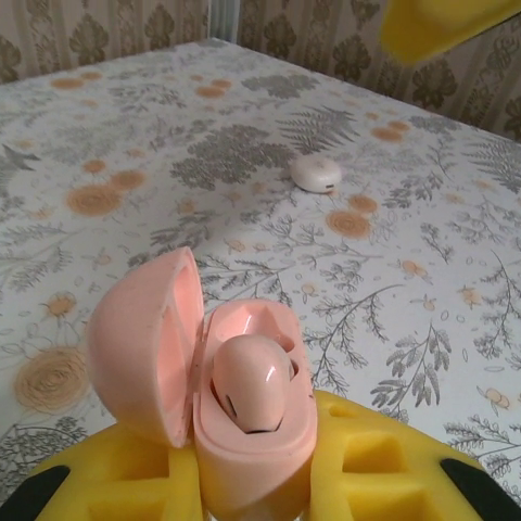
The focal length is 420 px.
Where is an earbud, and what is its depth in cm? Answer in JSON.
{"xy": [253, 368], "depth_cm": 6.5}
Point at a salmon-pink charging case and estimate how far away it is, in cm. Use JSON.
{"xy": [151, 342], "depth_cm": 6.2}
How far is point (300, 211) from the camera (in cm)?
38.1
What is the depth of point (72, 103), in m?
0.495
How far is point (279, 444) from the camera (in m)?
0.062
